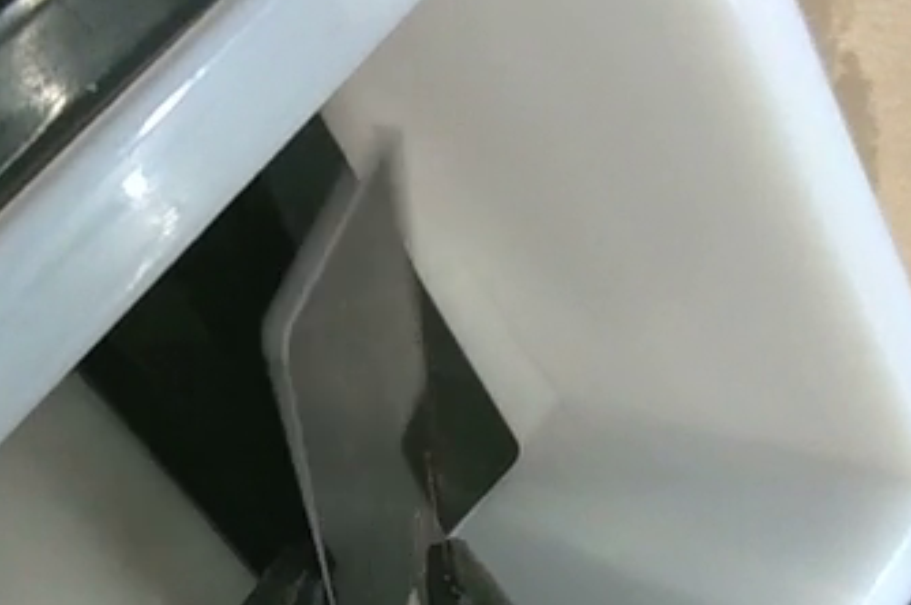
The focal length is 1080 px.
Prompt: Should the end effector go left or right so it's aligned with the dark card at (200, 412)?
Response: Left

